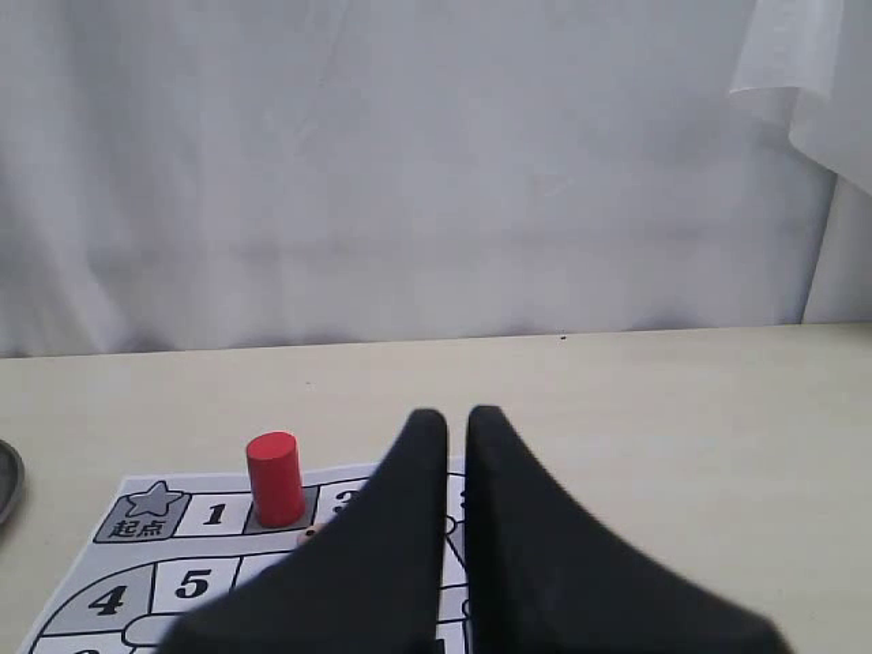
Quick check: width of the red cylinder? approximately 3.2 centimeters
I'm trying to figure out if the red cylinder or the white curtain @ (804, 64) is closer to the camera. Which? the red cylinder
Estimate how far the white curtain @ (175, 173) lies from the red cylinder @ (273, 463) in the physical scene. approximately 35.5 centimeters
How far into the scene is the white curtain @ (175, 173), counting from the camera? approximately 66.9 centimeters
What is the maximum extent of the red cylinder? approximately 6.4 centimeters
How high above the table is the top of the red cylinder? approximately 5.3 centimeters
